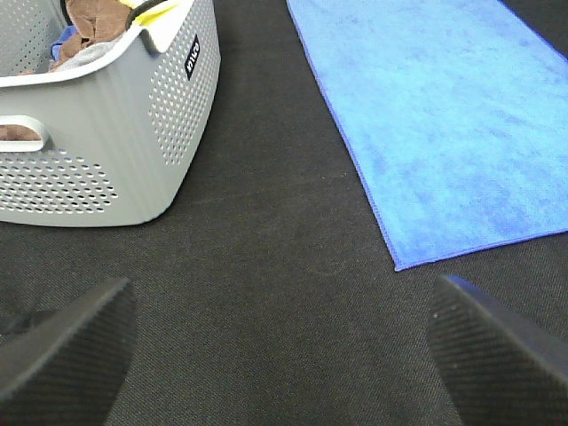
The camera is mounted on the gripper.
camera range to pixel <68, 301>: 391 millimetres
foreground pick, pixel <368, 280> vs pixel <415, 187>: pixel <368, 280>
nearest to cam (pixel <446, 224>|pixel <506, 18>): pixel <446, 224>
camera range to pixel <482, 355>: 94 millimetres
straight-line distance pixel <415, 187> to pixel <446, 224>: 52 millimetres
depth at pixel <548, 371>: 74 millimetres
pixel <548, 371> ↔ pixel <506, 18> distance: 724 millimetres
